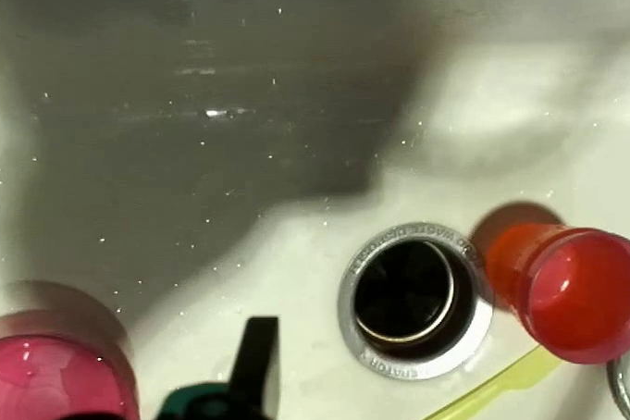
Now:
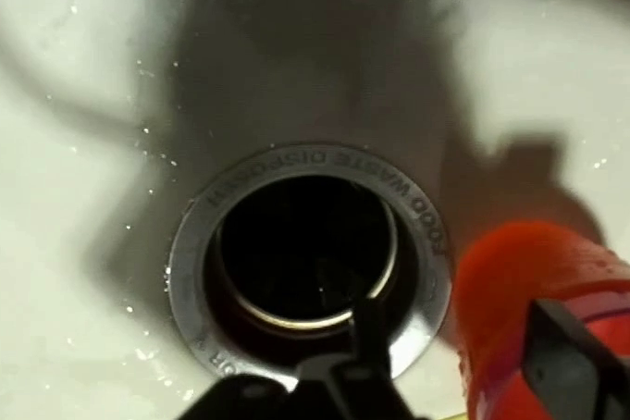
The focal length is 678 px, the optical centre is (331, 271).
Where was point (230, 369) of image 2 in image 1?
[380, 371]
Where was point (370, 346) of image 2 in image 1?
on the gripper
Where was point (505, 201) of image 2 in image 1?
[500, 230]
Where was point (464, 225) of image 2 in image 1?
[483, 250]
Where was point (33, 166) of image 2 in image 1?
[256, 286]
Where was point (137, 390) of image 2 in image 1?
[332, 398]
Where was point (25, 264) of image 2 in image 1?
hidden
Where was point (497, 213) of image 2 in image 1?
[498, 238]
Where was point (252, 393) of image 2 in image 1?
on the gripper
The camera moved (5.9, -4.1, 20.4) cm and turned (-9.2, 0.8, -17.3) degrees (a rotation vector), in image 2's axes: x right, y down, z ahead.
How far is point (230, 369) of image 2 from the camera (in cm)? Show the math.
In image 1: (380, 371)
Lens distortion: small
Without the rotation = (380, 371) rotated by (9.2, -0.8, 17.3) degrees = (355, 271)
Parallax in x = 355 - 230 = 125 px
Pixels from centre = 355 - 331 = 24 px
Depth = (focal length · move right - pixels from centre · move ahead) / parallax = (678 · 5.9 - 24 · 20.4) / 125 = (4000.2 - 489.6) / 125 = 3510.6 / 125 = 28.1 cm
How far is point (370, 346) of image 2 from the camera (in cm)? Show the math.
In image 1: it moves with the camera, so can't triangulate
Depth ≈ 14.0 cm
